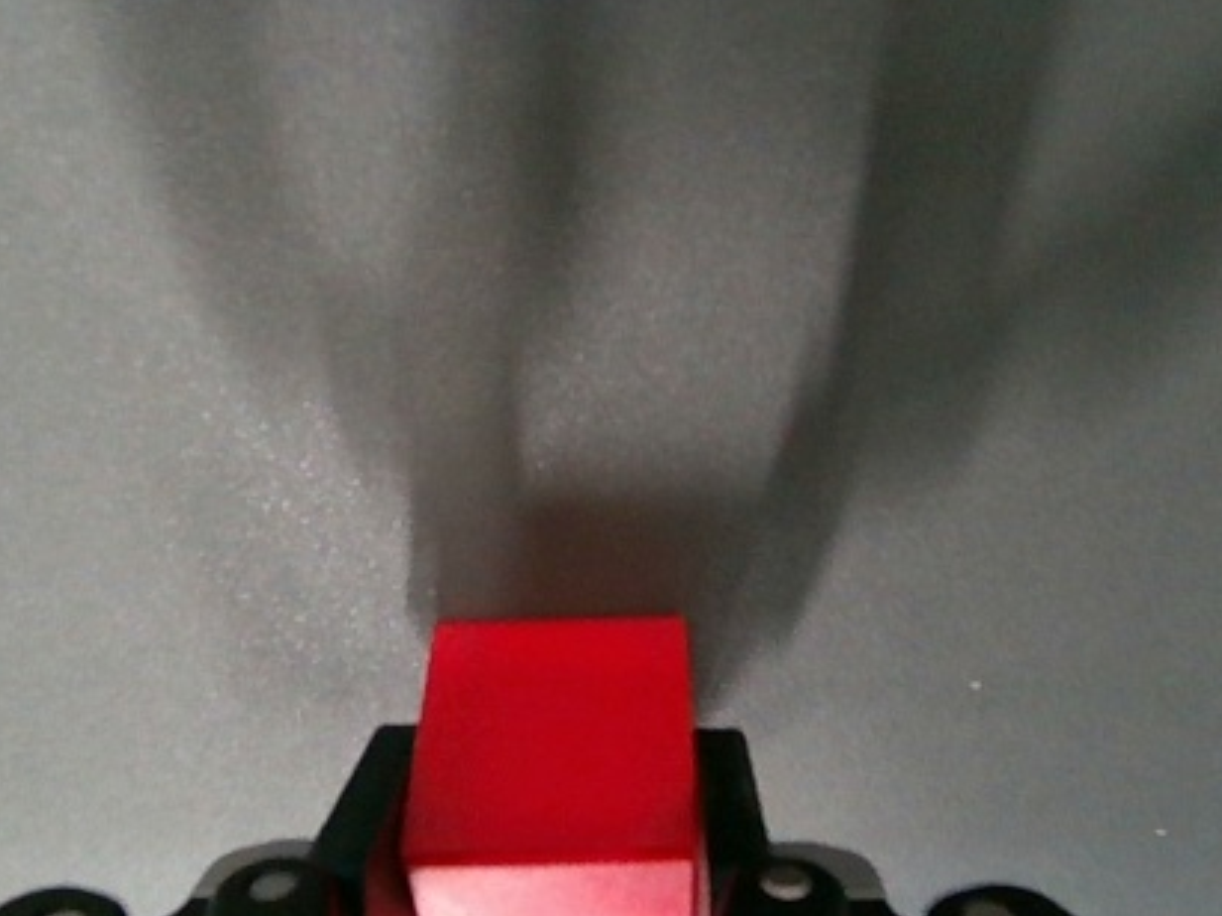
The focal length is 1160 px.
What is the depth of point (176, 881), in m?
0.196
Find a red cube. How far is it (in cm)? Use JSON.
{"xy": [554, 816], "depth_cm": 13.3}
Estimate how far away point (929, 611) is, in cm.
15.5
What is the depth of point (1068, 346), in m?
0.129
